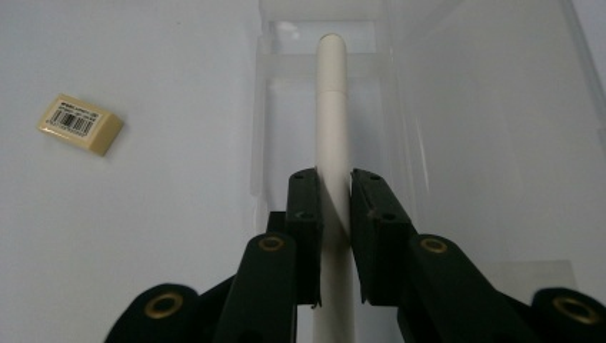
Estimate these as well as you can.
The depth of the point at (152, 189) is 161 millimeters.
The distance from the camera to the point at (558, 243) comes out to 150 millimeters.
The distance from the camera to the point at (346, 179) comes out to 91 millimeters.
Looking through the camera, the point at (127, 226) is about 156 millimeters away.
